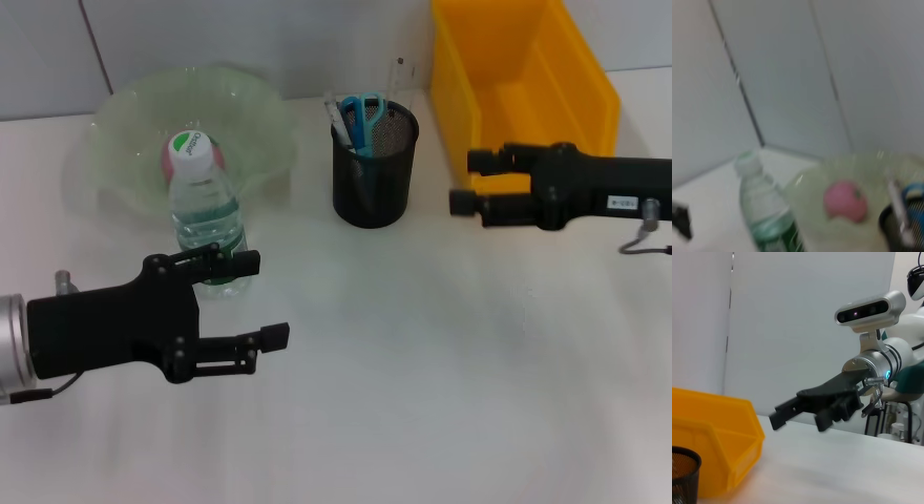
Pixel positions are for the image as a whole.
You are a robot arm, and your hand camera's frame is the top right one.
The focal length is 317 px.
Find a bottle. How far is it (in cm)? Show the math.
Position in the image: (766, 216)
Edges: (743, 216), (783, 198)
Apparent size = sqrt((783 - 743)**2 + (216 - 198)**2) = 44 px
Actual size ~ 5.2 cm
Depth = focal length * actual size / apparent size = 317 * 5.2 / 44 = 37.5 cm
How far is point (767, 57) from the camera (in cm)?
73.7
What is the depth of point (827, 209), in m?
0.475
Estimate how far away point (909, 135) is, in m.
0.486
